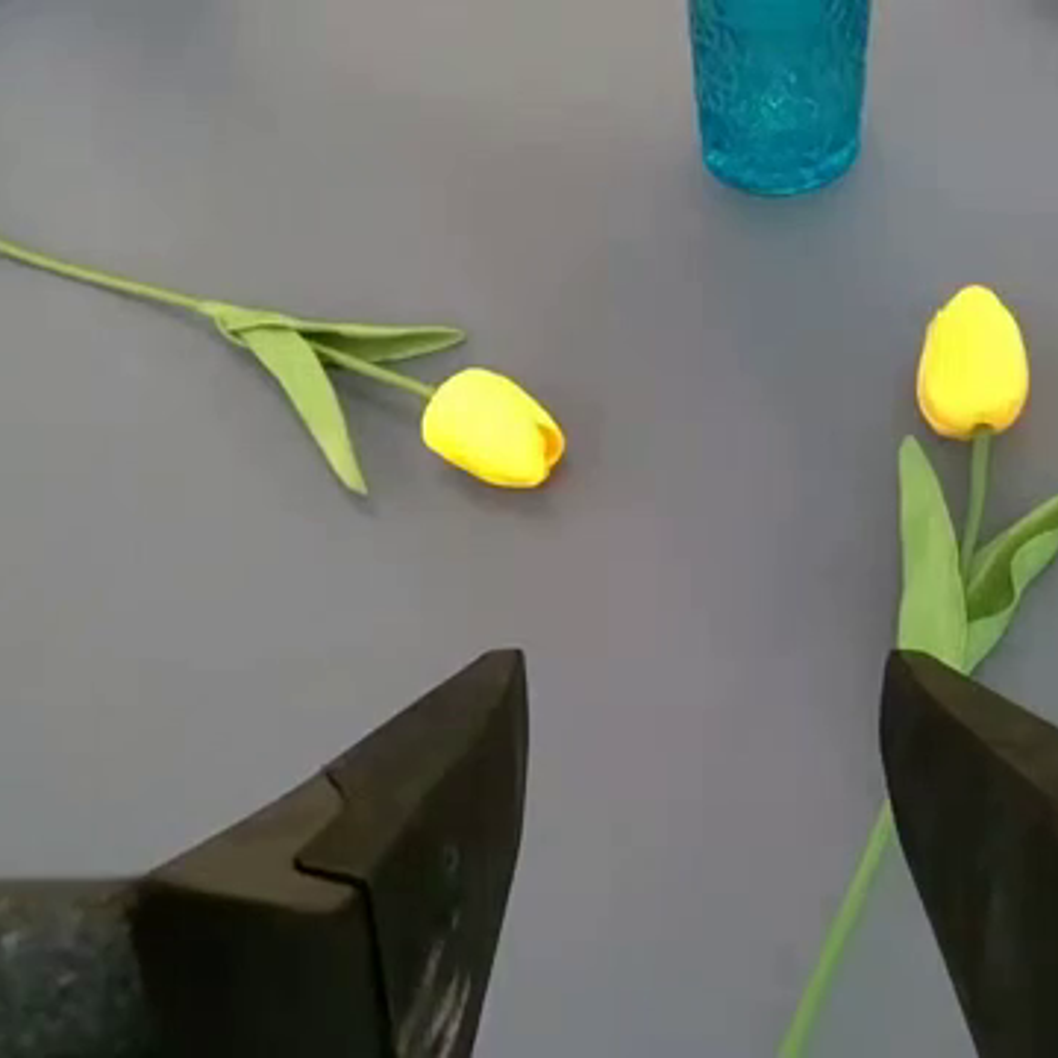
<question>How wide do my fingers need to spread to hold the yellow tulip, in centimetres? Tell me briefly.</question>
<answer>Just about 3.2cm.</answer>
<question>The yellow tulip — real length, in centimetres? Tell me briefly.</question>
<answer>About 4.8cm, I think.</answer>
<question>In this picture, how far from the camera is the yellow tulip, in centimetres? Tell me briefly.</question>
<answer>About 29.2cm from the camera.</answer>
